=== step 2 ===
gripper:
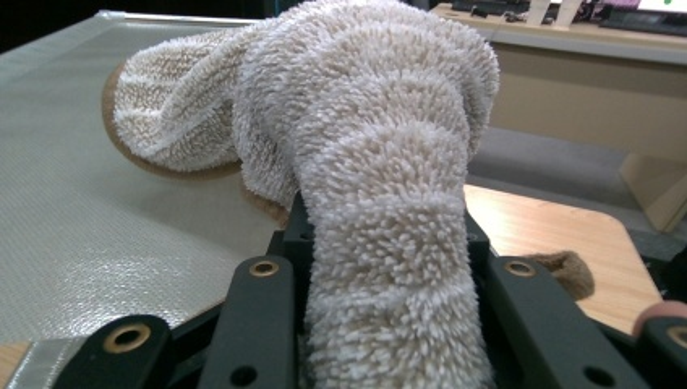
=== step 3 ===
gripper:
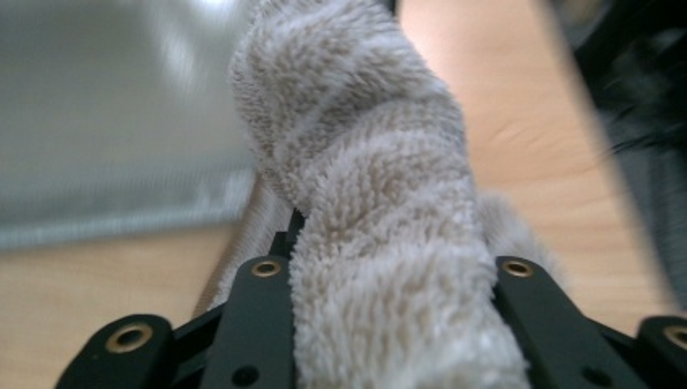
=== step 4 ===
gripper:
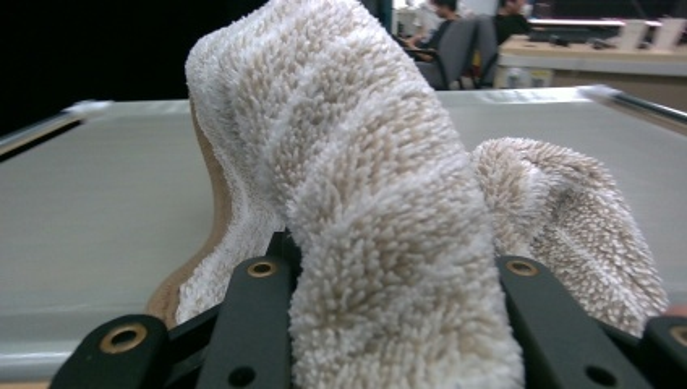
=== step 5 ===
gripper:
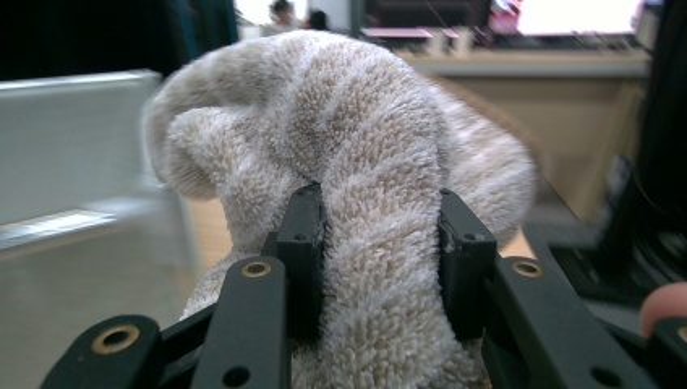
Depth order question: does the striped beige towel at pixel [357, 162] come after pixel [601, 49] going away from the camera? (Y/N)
N.
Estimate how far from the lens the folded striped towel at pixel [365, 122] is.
0.09 m.
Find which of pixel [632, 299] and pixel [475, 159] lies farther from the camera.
Pixel [632, 299].
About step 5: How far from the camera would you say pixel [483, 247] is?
0.07 m.
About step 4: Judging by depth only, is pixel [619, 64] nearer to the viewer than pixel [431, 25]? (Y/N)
Y.
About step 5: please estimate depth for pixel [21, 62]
1.18 m.
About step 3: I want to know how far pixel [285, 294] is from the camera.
0.07 m.
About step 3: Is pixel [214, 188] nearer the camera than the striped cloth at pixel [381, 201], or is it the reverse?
The striped cloth at pixel [381, 201].
